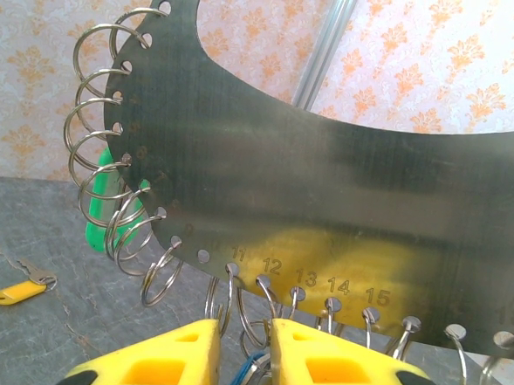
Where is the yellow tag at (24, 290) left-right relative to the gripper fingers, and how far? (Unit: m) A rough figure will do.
Left: 0.22 m
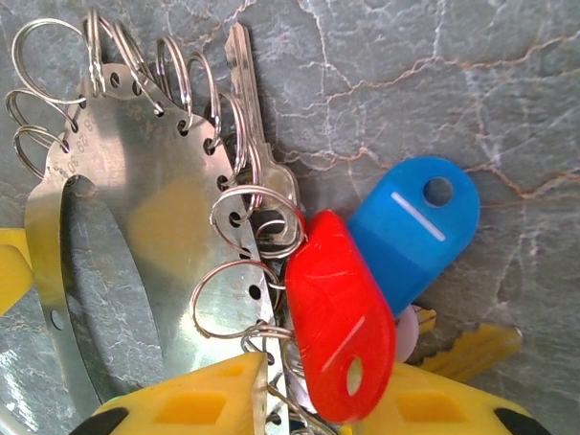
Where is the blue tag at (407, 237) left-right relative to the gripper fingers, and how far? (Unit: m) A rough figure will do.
Right: 0.02 m
